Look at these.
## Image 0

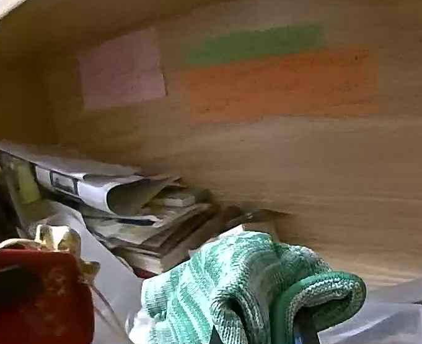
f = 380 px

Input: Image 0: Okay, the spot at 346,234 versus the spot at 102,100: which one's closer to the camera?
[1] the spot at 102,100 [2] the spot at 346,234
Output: 2
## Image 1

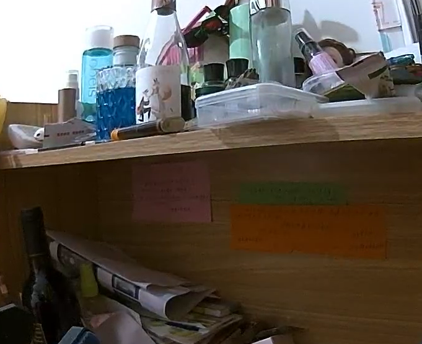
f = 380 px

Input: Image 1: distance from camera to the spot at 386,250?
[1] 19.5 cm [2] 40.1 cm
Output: 2
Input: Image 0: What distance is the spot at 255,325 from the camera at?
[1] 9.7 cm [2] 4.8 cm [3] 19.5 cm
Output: 1
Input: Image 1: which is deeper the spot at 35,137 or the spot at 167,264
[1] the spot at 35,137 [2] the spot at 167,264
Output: 2
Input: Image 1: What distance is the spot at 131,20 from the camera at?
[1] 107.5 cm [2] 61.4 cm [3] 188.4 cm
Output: 2
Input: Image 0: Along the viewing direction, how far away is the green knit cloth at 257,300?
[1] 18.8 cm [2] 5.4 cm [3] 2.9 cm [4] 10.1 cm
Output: 4
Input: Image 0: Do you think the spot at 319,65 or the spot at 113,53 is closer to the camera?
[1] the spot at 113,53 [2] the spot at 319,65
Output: 2
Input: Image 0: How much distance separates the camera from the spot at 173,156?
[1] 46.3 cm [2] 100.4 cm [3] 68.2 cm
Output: 1
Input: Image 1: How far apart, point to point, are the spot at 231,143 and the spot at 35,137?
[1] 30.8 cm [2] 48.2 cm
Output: 1
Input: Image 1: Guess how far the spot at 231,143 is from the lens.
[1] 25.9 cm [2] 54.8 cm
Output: 1
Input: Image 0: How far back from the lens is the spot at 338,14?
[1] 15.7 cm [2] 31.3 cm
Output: 2
